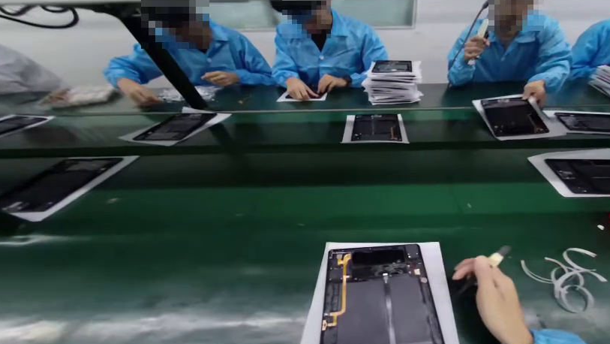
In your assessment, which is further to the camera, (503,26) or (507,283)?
(503,26)

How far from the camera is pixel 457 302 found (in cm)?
27.3

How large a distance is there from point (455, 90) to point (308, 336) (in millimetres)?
1347

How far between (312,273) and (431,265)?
19.2 centimetres

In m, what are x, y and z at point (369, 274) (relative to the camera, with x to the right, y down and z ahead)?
(0.098, 0.213, 0.347)

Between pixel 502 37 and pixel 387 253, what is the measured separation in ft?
3.85

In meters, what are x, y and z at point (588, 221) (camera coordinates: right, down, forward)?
(0.530, 0.126, 0.298)

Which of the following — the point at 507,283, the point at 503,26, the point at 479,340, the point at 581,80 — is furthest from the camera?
the point at 581,80

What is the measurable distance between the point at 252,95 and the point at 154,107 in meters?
0.40

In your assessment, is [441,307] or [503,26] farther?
[503,26]

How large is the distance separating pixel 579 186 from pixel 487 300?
0.47m

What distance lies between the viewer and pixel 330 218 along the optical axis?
0.47 meters

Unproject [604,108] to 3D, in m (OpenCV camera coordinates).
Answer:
(1.254, -0.377, 0.670)

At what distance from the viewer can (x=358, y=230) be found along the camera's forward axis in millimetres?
432

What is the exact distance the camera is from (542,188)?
1.281 feet

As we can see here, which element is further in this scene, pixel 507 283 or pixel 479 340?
pixel 479 340

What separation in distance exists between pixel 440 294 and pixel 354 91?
43.60 inches

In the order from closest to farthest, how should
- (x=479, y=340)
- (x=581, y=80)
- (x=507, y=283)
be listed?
(x=507, y=283), (x=479, y=340), (x=581, y=80)

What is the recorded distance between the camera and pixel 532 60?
76.9 centimetres

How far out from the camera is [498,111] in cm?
64.1

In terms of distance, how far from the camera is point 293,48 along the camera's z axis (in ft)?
3.80

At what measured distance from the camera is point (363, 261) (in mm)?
366

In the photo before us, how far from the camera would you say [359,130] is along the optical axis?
74.6 centimetres
